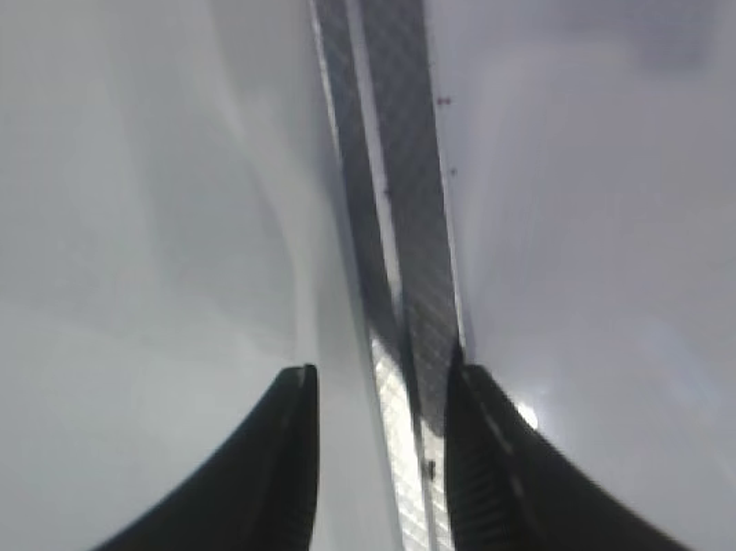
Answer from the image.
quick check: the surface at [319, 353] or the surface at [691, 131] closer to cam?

The surface at [691, 131]

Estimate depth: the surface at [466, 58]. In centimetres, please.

12.2 centimeters

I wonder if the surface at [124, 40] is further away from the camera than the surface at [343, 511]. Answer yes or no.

No

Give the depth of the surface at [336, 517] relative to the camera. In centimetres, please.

17.3 centimeters

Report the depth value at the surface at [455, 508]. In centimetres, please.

10.8 centimeters

